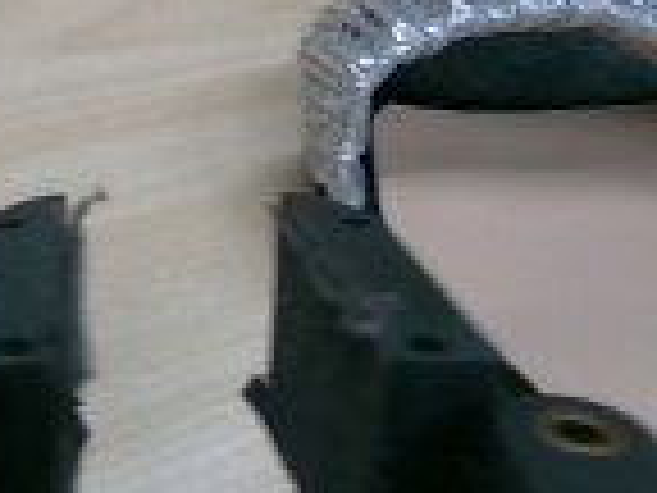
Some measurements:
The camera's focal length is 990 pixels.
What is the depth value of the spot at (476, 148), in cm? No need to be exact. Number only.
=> 21
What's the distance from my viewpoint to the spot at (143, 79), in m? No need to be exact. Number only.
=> 0.21
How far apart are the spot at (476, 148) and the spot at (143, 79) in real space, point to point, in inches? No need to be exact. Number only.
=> 3
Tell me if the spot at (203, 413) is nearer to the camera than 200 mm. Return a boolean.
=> True
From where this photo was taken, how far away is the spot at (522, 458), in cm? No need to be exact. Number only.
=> 7
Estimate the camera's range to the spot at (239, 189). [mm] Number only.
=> 202
